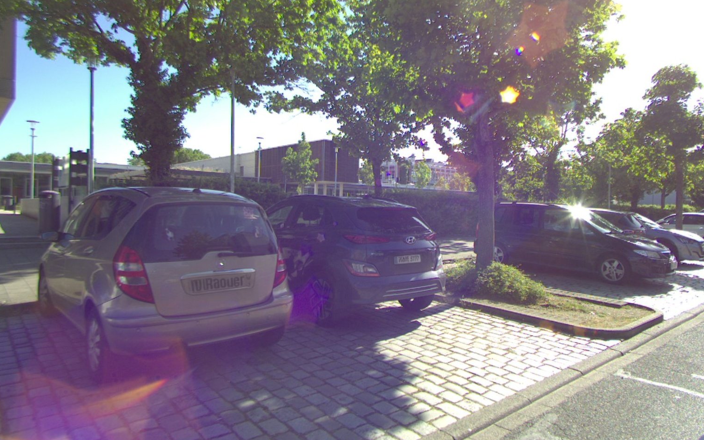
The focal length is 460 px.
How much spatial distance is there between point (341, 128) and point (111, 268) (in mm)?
14254

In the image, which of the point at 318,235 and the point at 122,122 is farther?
the point at 122,122

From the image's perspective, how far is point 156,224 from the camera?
12.3 feet

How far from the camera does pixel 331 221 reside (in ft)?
18.9

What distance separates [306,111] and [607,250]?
12.1 metres

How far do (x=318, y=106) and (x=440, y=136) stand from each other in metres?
8.14

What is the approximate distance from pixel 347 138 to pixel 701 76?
1230 centimetres

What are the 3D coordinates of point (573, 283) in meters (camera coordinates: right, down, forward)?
(4.29, 1.17, 9.02)

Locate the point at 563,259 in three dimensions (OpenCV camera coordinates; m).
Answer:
(4.66, 0.82, 10.25)

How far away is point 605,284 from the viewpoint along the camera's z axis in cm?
905

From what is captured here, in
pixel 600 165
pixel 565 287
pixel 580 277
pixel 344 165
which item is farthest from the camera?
pixel 344 165

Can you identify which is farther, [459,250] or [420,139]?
[420,139]

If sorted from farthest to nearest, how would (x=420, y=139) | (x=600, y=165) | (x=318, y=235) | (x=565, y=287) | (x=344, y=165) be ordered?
(x=344, y=165)
(x=600, y=165)
(x=420, y=139)
(x=565, y=287)
(x=318, y=235)

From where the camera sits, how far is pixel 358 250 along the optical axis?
5306 millimetres

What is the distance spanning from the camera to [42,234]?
5.13 metres

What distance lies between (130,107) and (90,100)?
1639 mm

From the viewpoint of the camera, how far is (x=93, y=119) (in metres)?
13.1

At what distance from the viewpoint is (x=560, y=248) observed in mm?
10272

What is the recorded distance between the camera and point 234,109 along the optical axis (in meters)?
12.1

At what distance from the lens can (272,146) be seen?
6107cm

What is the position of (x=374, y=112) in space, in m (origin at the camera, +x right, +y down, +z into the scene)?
(0.85, -3.97, 17.53)

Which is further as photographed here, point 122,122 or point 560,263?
point 122,122

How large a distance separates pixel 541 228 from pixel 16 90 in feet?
62.1
